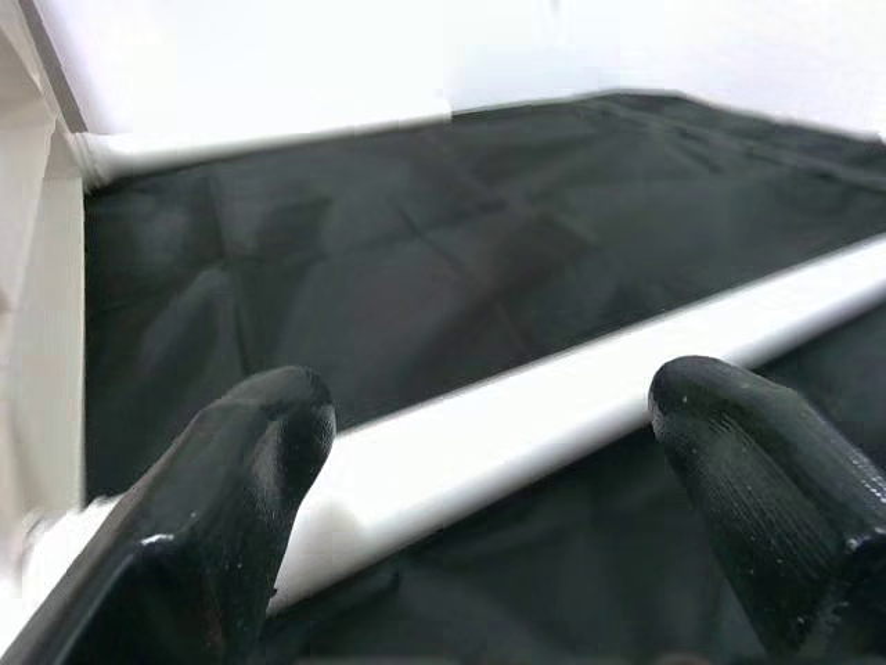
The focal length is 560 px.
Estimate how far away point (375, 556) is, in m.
0.155
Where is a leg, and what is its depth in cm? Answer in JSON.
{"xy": [554, 416], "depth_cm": 17.7}
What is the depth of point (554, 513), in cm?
16.9
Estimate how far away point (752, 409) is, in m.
0.075
